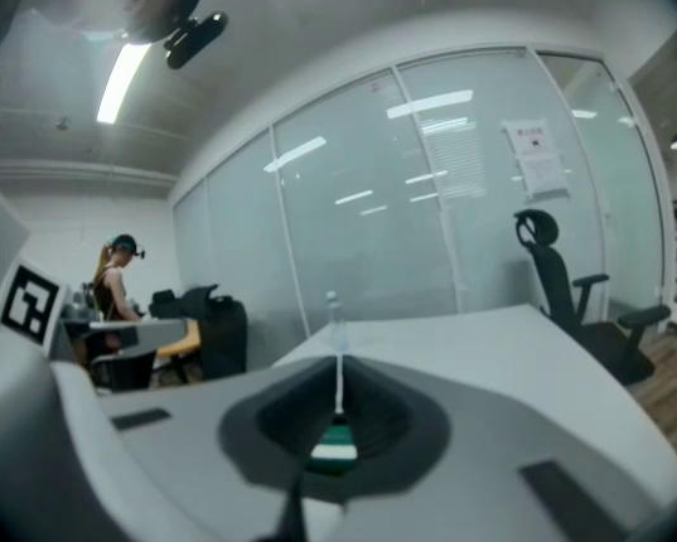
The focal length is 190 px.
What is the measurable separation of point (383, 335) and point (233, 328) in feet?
2.082

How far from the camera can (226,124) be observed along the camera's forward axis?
166.5 cm

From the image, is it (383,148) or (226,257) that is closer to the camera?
(383,148)

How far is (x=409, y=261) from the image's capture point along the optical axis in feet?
3.588

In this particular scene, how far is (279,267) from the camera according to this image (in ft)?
4.976

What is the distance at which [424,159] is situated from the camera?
967mm

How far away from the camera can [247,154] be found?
154.2cm

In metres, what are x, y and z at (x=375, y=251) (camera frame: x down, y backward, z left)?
(-0.123, -1.173, -0.231)

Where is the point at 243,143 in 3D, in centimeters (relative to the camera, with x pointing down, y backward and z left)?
(-126.1, -153.6, 93.6)

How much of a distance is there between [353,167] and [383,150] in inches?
8.76

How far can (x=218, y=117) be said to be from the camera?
1.720 metres

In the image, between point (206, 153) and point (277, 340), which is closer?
point (277, 340)

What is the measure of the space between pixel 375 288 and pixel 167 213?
135.25 inches

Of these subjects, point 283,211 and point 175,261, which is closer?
point 283,211

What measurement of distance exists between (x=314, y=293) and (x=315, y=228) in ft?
1.560

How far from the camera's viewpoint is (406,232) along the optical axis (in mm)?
1077

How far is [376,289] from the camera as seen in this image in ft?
3.941
